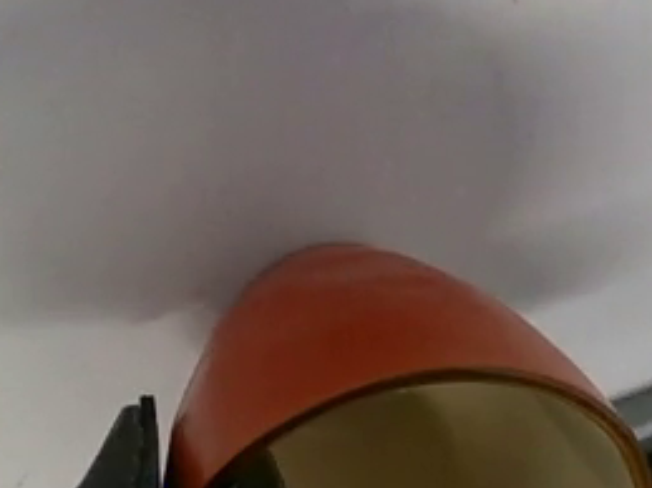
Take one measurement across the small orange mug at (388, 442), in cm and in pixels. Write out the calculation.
Actual size ~ 5.7 cm
Edges: (172, 446), (635, 438)
Apparent size = sqrt((635 - 172)**2 + (446 - 438)**2) = 463 px
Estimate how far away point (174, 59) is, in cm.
13.7
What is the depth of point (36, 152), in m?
0.14
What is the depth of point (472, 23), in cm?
14.8
